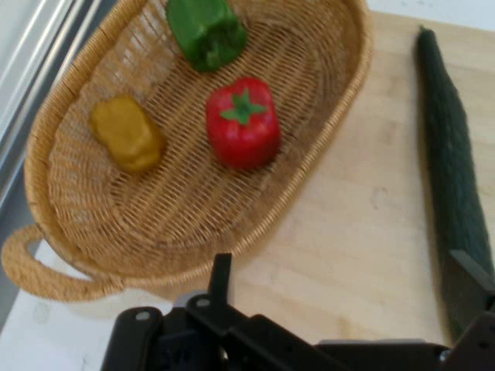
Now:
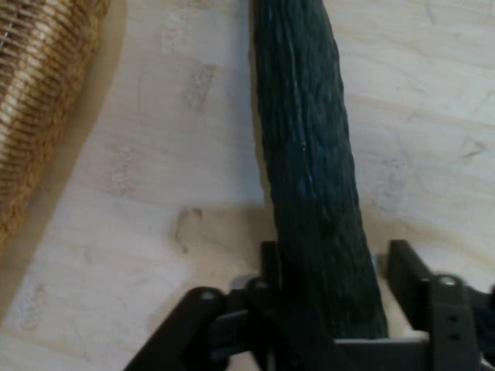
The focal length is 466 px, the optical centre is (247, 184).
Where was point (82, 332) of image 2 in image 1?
[319, 246]
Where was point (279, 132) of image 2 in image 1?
[439, 147]
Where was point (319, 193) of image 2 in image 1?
[459, 173]
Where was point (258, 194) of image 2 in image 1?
[419, 184]
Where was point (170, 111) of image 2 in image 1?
[372, 142]
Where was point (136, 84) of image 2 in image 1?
[355, 129]
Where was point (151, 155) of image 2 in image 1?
[361, 163]
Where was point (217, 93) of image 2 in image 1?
[398, 135]
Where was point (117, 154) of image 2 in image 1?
[343, 161]
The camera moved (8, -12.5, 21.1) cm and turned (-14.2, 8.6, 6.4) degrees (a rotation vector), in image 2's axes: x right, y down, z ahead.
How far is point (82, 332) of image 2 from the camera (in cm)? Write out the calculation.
Match in image 1: (319, 246)
Lens distortion: small
With the camera's turn undone = (319, 246) rotated by (14.2, -8.6, -6.4) degrees = (248, 125)
Shift in y = 125 - 332 = -207 px
Pixels from centre = 125 - 184 = -59 px
Depth = (focal length · move down - pixels from centre · move ahead) / shift = (466 · (-12.5) - (-59) · 21.1) / (-207) = (-5825 - (-1244.9)) / (-207) = -4580.1 / (-207) = 22.1 cm
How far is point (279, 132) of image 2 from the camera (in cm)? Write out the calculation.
Match in image 1: (439, 147)
Lens distortion: small
With the camera's turn undone = (439, 147) rotated by (14.2, -8.6, -6.4) degrees = (358, 13)
Shift in y = 13 - 132 = -119 px
Pixels from centre = 13 - 184 = -171 px
Depth = (focal length · move down - pixels from centre · move ahead) / shift = (466 · (-12.5) - (-171) · 21.1) / (-119) = (-5825 - (-3608.1)) / (-119) = -2216.9 / (-119) = 18.6 cm
